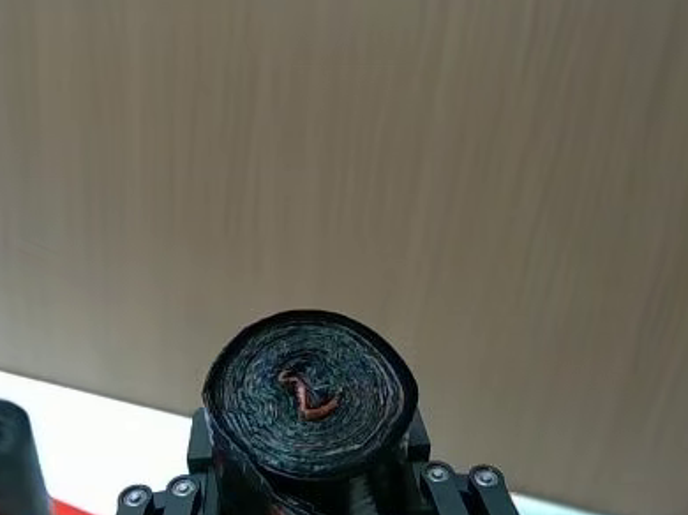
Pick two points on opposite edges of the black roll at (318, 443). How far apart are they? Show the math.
Actual size ≈ 3.4 cm
Endpoints: (215, 448), (405, 439)
Apparent size = √((405 - 215)² + (448 - 439)²) = 190 px
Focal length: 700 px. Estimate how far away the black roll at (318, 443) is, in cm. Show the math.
Distance = focal length × actual size / apparent size = 700 × 3.4 / 190 = 12.5 cm
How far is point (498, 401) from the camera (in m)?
0.491
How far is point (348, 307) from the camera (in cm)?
49.6
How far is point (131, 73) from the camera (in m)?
0.474
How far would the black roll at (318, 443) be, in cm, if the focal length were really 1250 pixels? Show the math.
Distance = focal length × actual size / apparent size = 1250 × 3.4 / 190 = 22.4 cm
